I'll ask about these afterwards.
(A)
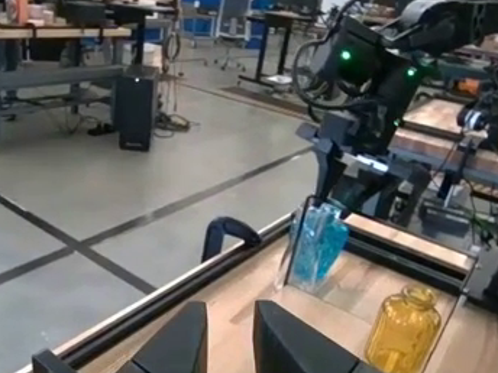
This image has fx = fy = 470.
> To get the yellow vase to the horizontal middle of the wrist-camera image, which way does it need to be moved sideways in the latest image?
left
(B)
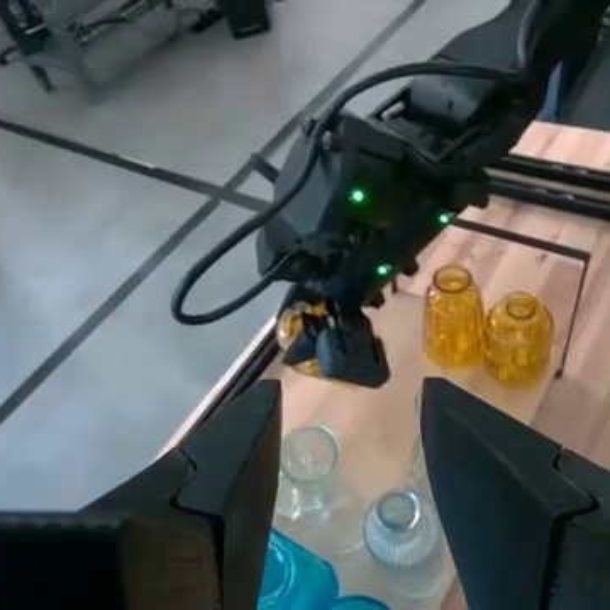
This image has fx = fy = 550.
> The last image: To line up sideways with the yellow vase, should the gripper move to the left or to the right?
right
